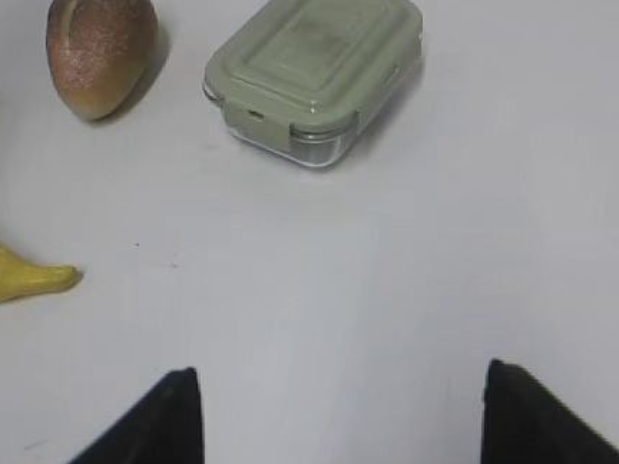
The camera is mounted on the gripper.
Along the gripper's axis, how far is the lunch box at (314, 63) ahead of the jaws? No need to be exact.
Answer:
Along the gripper's pointing direction, the lunch box at (314, 63) lies ahead of the fingertips by 0.35m.
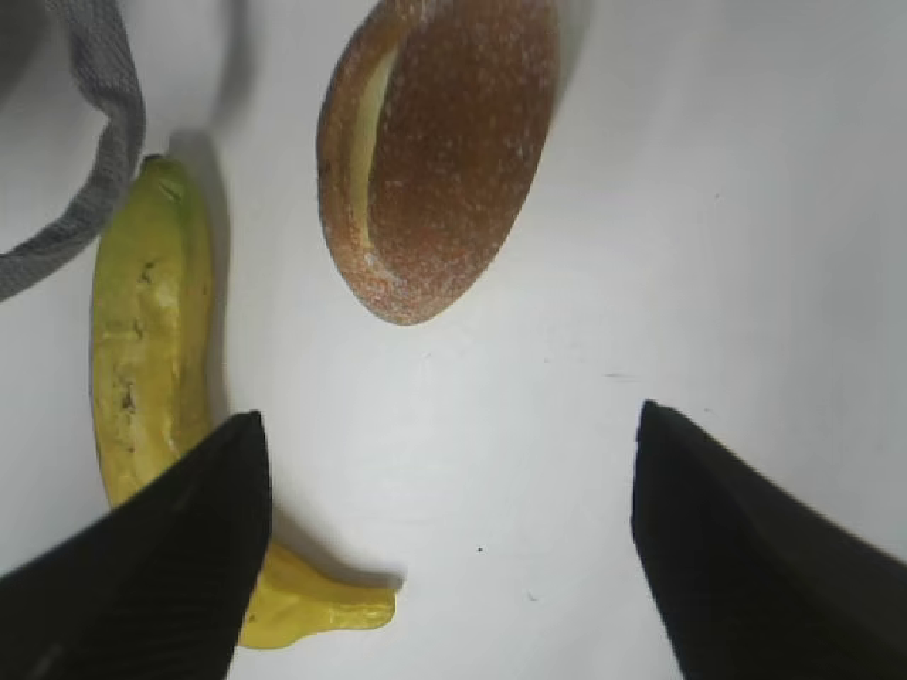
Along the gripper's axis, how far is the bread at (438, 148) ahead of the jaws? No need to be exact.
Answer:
Along the gripper's pointing direction, the bread at (438, 148) lies ahead of the fingertips by 0.10m.
